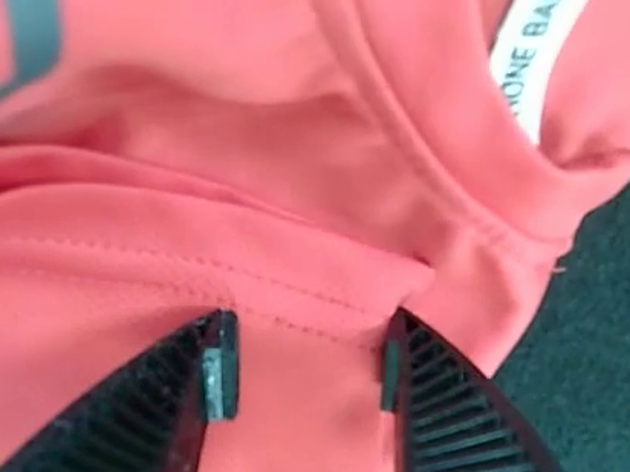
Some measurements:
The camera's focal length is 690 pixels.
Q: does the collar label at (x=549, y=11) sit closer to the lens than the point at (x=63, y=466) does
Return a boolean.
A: false
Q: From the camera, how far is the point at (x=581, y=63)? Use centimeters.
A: It's 12.2 centimeters away.
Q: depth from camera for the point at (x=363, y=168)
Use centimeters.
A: The point at (x=363, y=168) sits about 12.6 centimeters away.
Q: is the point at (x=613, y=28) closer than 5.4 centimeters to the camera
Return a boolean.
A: false
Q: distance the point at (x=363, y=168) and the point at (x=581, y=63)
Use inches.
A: Around 1.6 inches.
